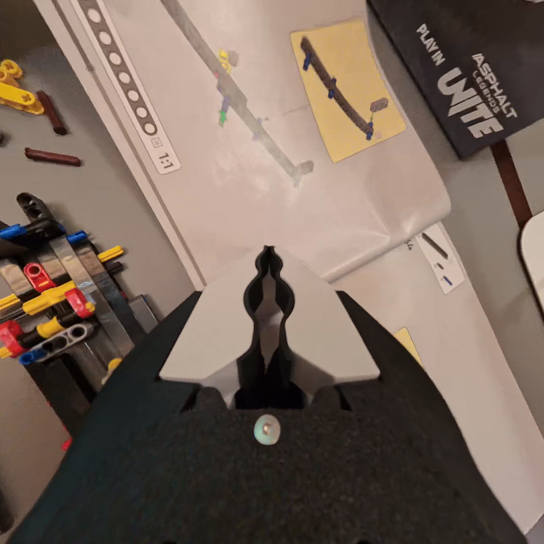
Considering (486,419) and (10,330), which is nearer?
(10,330)

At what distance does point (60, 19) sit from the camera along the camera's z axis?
0.120 metres

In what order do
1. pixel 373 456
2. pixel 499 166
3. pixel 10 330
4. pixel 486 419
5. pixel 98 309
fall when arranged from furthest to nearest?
pixel 499 166 > pixel 486 419 > pixel 98 309 > pixel 10 330 > pixel 373 456

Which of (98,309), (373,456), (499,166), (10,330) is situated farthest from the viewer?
(499,166)

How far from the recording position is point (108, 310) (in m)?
0.125

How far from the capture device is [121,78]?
0.129 metres

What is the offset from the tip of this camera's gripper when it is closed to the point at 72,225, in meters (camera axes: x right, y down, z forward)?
(-0.114, -0.011, -0.021)

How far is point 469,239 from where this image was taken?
193 millimetres

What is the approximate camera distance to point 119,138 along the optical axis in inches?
5.07

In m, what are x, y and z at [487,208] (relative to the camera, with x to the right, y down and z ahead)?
(0.188, -0.056, 0.199)

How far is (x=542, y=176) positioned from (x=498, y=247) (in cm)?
9.1

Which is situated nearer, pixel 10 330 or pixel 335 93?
pixel 10 330

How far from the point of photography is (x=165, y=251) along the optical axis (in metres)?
0.141

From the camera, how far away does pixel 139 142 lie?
13.2cm

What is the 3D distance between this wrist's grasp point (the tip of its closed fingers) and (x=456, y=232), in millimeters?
160

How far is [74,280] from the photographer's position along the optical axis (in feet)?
0.400

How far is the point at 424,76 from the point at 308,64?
97 mm

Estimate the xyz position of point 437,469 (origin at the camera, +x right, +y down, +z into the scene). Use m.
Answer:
(0.032, 0.038, 0.044)

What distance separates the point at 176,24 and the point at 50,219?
13.6cm

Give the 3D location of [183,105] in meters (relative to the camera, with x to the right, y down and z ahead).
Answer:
(-0.054, -0.101, 0.139)

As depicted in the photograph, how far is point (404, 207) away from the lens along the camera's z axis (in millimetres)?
165

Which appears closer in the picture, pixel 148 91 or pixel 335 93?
pixel 148 91

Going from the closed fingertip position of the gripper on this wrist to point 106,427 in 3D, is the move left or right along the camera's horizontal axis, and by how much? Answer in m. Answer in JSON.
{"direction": "left", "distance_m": 0.038}

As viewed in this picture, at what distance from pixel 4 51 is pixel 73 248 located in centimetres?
11.8

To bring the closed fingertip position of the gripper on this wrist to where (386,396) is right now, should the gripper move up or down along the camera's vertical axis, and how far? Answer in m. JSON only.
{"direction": "down", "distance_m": 0.047}

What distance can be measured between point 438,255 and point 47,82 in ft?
0.926

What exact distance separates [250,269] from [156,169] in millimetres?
86
